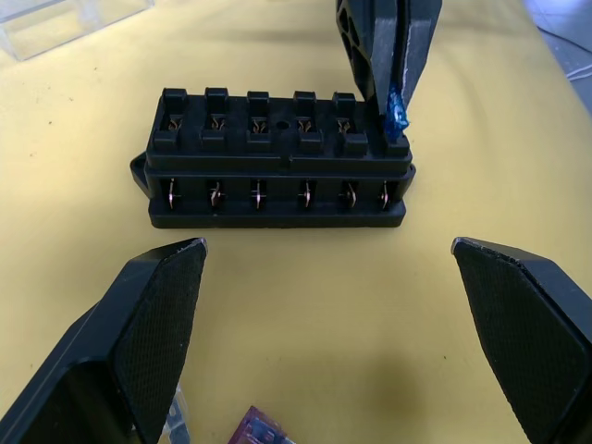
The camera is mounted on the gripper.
Comparing how far point (466, 126) and point (511, 283) are from the camera, the farther is point (466, 126).
Given point (369, 111) and point (349, 352), the farther one from the lens is point (369, 111).
Depth-wise, of point (367, 267) and point (27, 52), the nearer is point (367, 267).
Going straight from point (27, 52) to point (156, 358) covers 0.21 m.
Point (156, 358) has a depth from the camera of 0.07 m.
